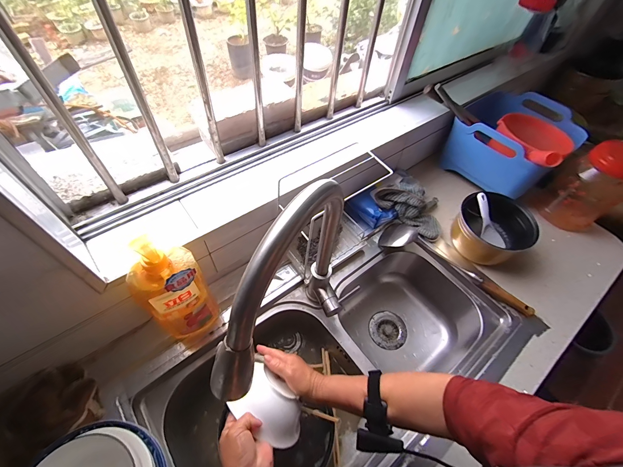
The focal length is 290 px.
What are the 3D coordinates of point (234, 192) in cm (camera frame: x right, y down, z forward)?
(-16.4, -8.7, 61.8)

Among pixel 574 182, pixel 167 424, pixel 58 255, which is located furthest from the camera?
pixel 574 182

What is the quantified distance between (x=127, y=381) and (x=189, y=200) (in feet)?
1.232

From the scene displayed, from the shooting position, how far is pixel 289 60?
254.6cm

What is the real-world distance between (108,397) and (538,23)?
1.542 meters

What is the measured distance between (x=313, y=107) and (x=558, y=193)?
0.725 meters

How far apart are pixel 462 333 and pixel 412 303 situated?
0.154 m

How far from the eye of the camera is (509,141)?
0.763 metres

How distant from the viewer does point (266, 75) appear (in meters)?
2.532

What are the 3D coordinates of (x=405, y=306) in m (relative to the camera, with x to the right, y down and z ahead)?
(0.286, 0.222, 0.883)

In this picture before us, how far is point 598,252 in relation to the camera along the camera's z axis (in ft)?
2.635

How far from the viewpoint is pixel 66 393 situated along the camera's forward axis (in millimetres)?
525

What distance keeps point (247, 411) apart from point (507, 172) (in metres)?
0.871

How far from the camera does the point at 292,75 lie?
2625mm

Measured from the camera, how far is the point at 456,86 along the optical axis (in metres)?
1.155

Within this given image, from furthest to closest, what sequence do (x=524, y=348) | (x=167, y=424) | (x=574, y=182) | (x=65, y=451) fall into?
(x=574, y=182), (x=524, y=348), (x=167, y=424), (x=65, y=451)

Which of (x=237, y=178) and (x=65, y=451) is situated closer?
(x=65, y=451)

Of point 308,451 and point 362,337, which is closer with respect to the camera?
point 308,451

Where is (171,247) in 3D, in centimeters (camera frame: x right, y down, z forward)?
(-24.8, 2.5, 51.6)

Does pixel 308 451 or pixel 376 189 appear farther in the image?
pixel 376 189

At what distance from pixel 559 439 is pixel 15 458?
30.14 inches

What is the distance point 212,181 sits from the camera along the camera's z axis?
2.087ft

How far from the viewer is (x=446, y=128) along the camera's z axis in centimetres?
89.0
